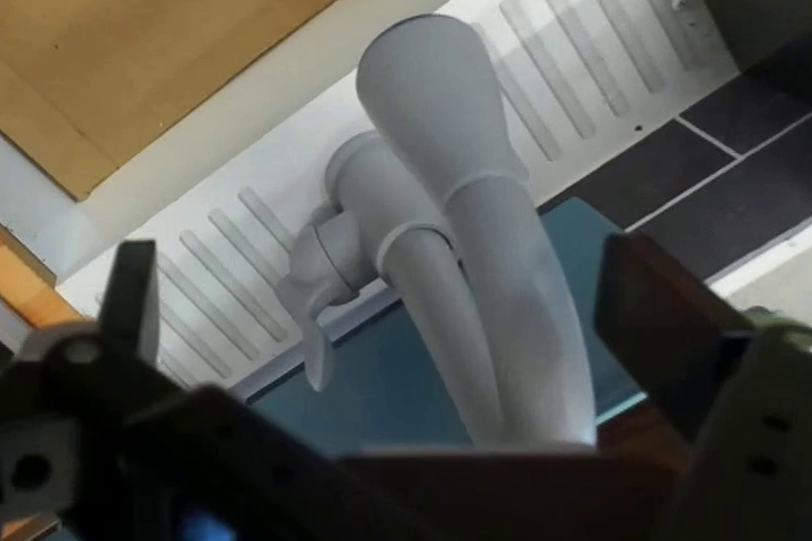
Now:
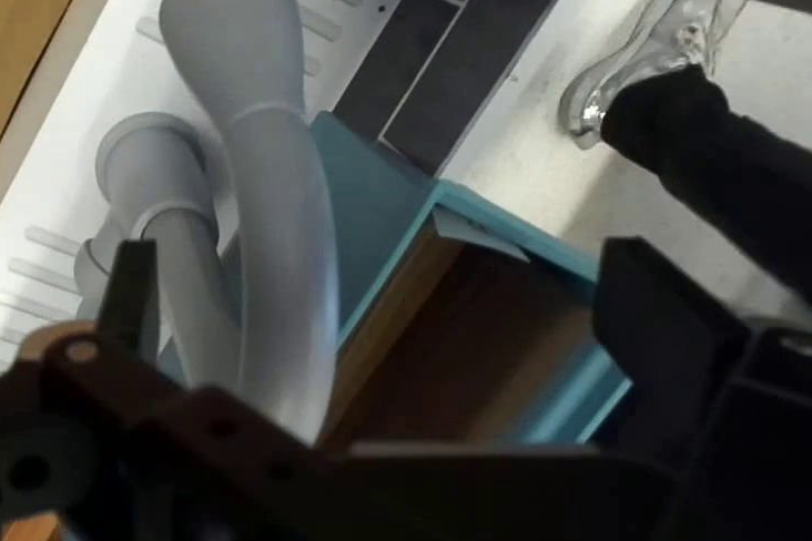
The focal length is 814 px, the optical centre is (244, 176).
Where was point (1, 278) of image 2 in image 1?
[197, 222]
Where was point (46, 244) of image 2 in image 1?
[250, 209]
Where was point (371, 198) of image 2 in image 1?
hidden
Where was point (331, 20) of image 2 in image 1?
[591, 118]
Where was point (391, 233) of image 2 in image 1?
hidden
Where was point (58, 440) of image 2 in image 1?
on the gripper
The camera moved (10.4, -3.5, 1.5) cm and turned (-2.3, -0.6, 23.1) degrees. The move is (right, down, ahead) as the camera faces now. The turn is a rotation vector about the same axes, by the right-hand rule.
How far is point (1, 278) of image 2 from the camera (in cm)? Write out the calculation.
Same point in image 1: (197, 222)
Lens distortion: small
With the camera's turn undone = (197, 222) rotated by (2.3, 0.6, -23.1) degrees = (221, 203)
Disparity in x = 221 - 1 = 220 px
Pixels from centre = 221 - 244 = -23 px
Depth = (focal length × move right - pixels from centre × move ahead) / disparity = (814 × 10.4 - (-23) × 1.5) / 220 = (8465.6 - (-34.5)) / 220 = 8500.1 / 220 = 38.6 cm
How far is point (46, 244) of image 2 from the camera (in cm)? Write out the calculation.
Same point in image 1: (250, 209)
Lens distortion: small
With the camera's turn undone = (250, 209) rotated by (2.3, 0.6, -23.1) degrees = (264, 170)
Disparity in x = 264 - 46 = 218 px
Pixels from centre = 264 - 244 = 20 px
Depth = (focal length × move right - pixels from centre × move ahead) / disparity = (814 × 10.4 - 20 × 1.5) / 218 = (8465.6 - 30) / 218 = 8435.6 / 218 = 38.7 cm
